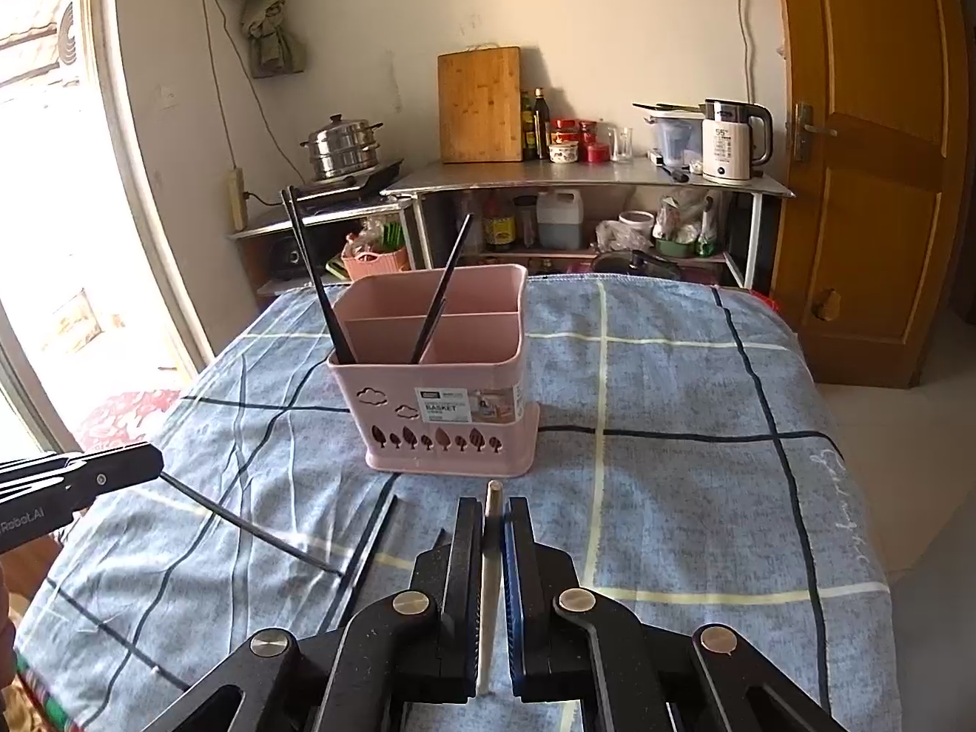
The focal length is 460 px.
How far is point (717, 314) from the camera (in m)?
0.51
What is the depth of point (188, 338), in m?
1.40
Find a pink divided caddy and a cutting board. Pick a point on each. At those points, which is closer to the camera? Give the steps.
Pink divided caddy: at (454, 413), depth ≈ 33.6 cm
Cutting board: at (479, 96), depth ≈ 135.9 cm
Depths: 33.6 < 135.9
Answer: pink divided caddy
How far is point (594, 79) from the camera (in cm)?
127.6
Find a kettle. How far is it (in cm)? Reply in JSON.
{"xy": [730, 159], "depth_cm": 96.6}
